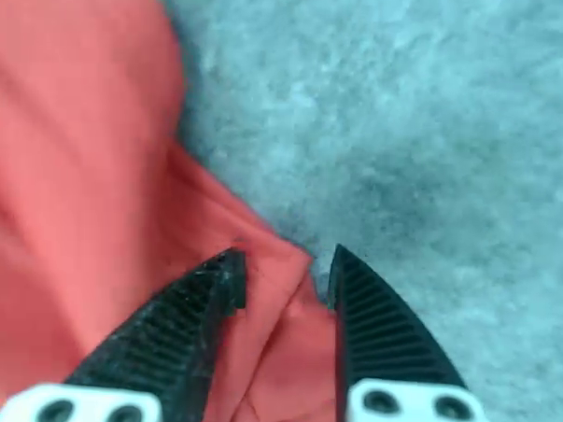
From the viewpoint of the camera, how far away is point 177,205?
11.5 centimetres

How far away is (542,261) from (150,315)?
0.109 m

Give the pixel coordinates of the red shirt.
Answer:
(71, 175)

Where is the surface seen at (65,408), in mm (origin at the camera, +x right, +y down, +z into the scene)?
(-38, 35, 74)

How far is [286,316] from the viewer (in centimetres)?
13.4

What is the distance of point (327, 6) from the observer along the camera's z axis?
0.285 ft

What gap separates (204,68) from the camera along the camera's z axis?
0.095 metres

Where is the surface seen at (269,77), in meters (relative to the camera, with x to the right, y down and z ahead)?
(-0.003, -0.030, 0.096)

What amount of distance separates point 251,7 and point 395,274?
0.085 metres

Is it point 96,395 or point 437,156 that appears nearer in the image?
point 96,395

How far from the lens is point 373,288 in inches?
4.29

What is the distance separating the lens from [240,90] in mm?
98

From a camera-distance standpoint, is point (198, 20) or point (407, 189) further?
point (407, 189)

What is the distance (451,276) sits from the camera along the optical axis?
12.9 centimetres

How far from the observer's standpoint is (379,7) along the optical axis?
3.42 inches

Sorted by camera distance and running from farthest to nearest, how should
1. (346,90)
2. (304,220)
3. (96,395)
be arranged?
(304,220)
(346,90)
(96,395)

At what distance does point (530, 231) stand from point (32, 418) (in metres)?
0.123

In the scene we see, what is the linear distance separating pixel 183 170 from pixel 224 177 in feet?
0.036
